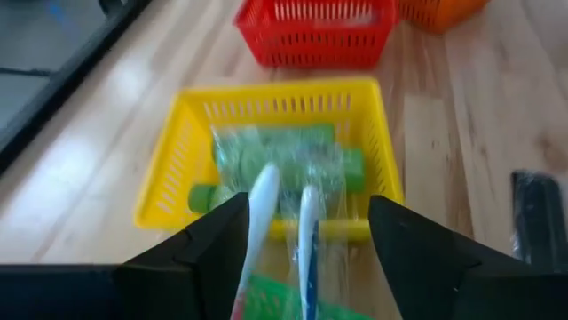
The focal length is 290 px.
(1) Say the depth of the yellow basket at <177, 160>. A rough figure will do.
Solution: 21 centimetres
(2) depth of the spot at <351, 101>
A rough figure will do.
Solution: 21 centimetres
(3) How far does the camera sit from the spot at <237, 51>? A rough figure will do.
Solution: 35 centimetres
(4) In this picture, how far from the camera is the spot at <448, 126>? A rough figure will do.
Solution: 25 centimetres
(5) Estimate the distance from the camera to the spot at <209, 206>. A rough figure will do.
Solution: 20 centimetres
(6) For this image, determine the depth of the spot at <351, 145>. A rough figure will do.
Solution: 24 centimetres
(7) Which is nearer in depth, the spot at <366, 299> or the spot at <472, 146>?
Solution: the spot at <366, 299>
